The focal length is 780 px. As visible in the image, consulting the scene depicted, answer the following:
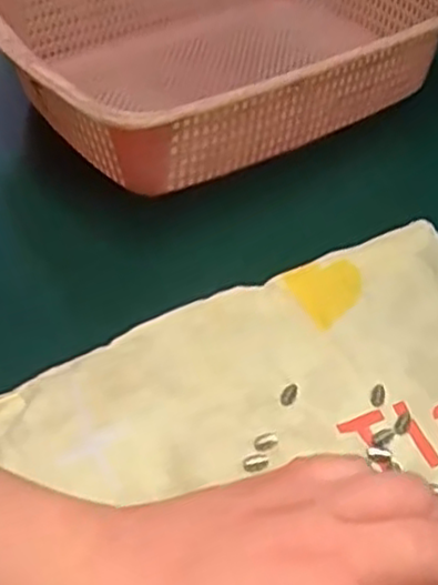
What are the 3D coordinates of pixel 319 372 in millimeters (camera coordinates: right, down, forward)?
(48, 38, 367)

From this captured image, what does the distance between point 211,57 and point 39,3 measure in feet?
0.473

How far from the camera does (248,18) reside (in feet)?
1.992

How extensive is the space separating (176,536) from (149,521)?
0.013 meters

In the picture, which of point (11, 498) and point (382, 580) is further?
point (11, 498)

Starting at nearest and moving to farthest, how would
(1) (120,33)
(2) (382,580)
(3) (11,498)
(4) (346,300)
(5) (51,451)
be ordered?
(2) (382,580)
(3) (11,498)
(5) (51,451)
(4) (346,300)
(1) (120,33)

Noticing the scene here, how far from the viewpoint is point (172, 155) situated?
1.385 feet

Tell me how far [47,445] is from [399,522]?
0.531 feet

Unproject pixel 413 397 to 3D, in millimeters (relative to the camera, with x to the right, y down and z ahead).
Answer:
(89, 48, 356)

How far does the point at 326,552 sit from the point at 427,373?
15.8cm

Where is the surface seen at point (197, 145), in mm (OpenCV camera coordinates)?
(-11, -80, 424)

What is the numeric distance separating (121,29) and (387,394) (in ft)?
1.177

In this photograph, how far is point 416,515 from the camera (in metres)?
0.241

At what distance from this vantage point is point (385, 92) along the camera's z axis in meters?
0.495

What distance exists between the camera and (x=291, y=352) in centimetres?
37.3

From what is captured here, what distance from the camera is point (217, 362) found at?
37.0 centimetres

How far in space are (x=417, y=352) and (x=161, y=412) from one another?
0.127 meters

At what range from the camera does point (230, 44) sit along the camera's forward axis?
0.611 meters

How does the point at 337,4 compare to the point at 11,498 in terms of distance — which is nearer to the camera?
the point at 11,498

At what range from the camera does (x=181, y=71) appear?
0.599 m

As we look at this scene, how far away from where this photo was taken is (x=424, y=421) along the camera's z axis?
13.70 inches

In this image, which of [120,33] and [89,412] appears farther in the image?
[120,33]

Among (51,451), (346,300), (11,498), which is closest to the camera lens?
(11,498)
